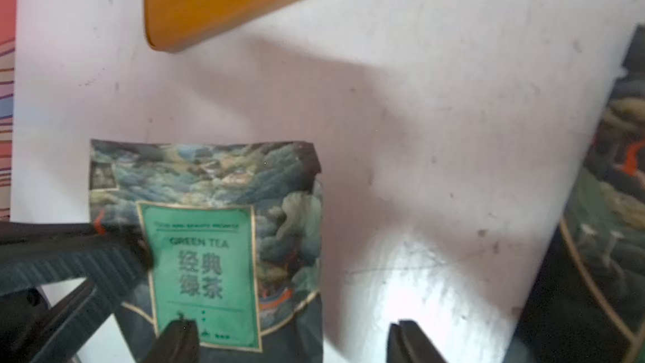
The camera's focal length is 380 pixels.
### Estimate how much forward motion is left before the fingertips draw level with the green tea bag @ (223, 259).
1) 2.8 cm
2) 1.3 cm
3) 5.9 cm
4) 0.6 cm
1

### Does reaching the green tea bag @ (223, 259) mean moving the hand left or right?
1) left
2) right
1

